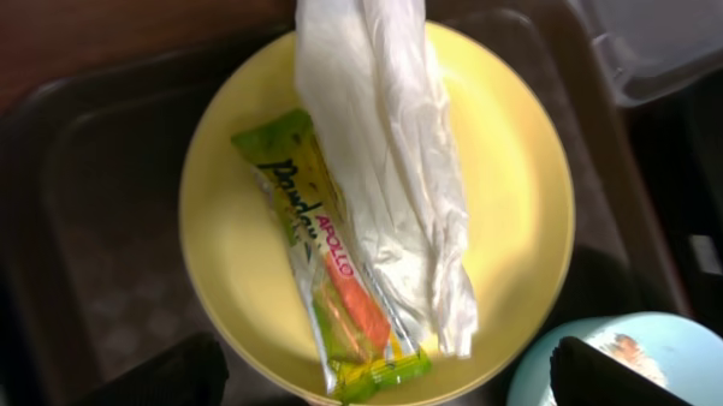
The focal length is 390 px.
(1) In the wrist image, what vertical offset does the light blue bowl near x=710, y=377 have from the end effector's pointing axis, in mm?
Solution: Down by 85 mm
(2) Relative to the gripper, how far over to the left or right is the light blue bowl, in mm?
Solution: Right by 162 mm
(3) How far ahead of the fingertips, along the gripper's axis, is the light blue bowl, in mm?
Solution: 68 mm
